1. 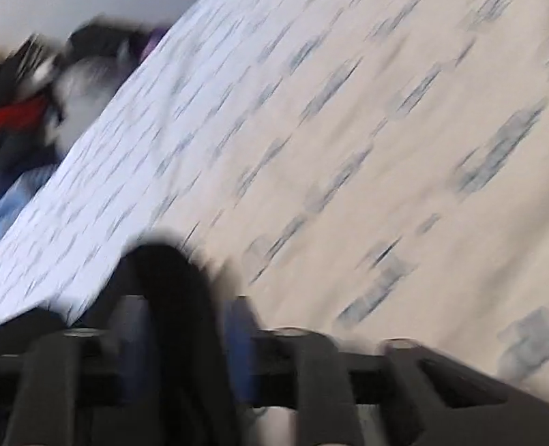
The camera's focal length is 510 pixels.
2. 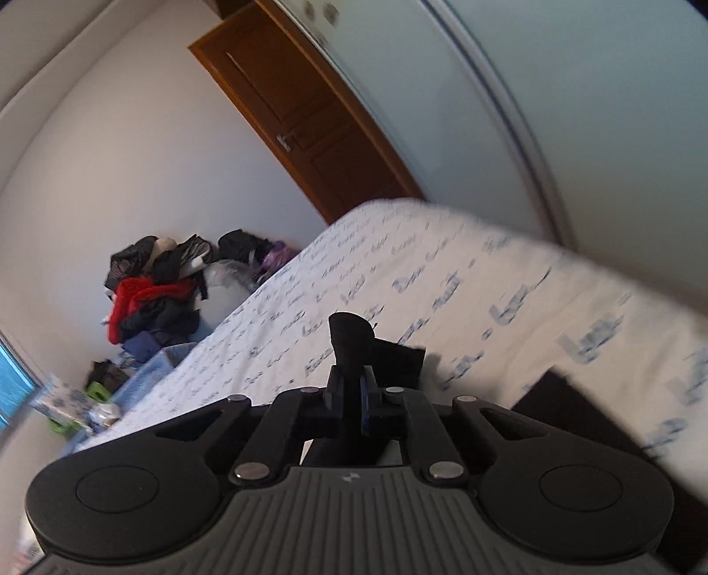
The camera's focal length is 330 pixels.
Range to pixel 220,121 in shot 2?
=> 81.2 inches.
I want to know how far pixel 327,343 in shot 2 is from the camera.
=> 13.5 inches.
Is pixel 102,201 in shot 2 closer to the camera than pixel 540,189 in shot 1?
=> No.
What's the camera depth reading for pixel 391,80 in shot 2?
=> 35.7 inches.
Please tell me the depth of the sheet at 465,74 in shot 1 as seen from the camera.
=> 8.3 inches.
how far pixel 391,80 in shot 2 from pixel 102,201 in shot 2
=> 92.3 inches.
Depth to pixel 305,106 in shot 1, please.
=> 11.9 inches.
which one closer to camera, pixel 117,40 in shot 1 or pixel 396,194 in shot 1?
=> Pixel 396,194 in shot 1.
